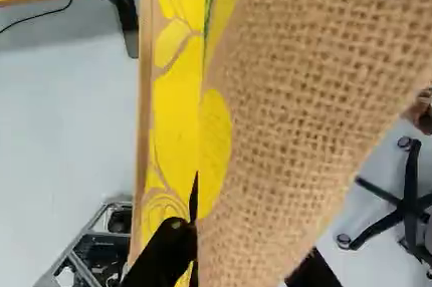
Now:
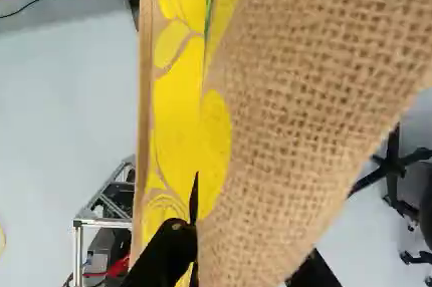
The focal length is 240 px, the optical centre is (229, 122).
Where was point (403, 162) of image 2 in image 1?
[421, 203]
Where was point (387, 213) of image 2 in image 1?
[404, 261]
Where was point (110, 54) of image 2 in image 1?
[97, 81]
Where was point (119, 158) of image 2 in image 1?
[101, 196]
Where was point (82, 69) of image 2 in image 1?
[66, 97]
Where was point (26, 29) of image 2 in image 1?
[6, 52]
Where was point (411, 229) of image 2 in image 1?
[430, 277]
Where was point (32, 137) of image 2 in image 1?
[4, 173]
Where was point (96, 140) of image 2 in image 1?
[77, 177]
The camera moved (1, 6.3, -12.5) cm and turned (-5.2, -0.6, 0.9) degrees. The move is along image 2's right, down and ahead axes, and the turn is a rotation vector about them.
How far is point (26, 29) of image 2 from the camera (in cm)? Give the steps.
Match in image 1: (6, 52)
Lens distortion: too large to triangulate
Estimated depth: about 105.5 cm
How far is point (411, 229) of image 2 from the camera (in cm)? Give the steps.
Match in image 1: (430, 277)
Lens distortion: too large to triangulate
Estimated depth: about 163.4 cm
